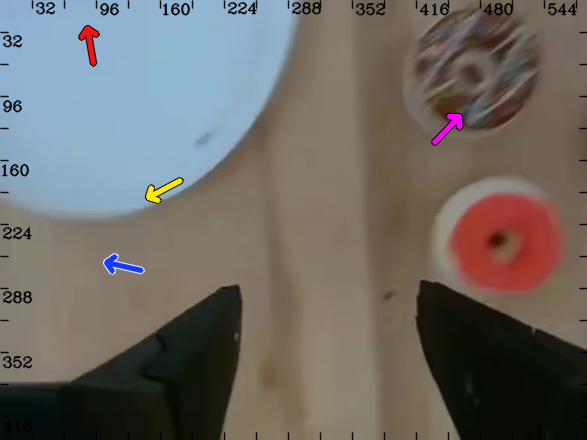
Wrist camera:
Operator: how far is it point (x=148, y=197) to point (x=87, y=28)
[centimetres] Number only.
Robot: 8.2
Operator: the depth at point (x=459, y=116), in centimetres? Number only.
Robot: 15.3
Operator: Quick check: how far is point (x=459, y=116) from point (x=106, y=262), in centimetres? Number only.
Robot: 18.4
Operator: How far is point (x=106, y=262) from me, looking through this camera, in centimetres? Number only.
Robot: 20.9
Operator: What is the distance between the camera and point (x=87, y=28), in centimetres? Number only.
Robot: 18.2
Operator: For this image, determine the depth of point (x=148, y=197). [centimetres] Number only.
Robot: 19.5
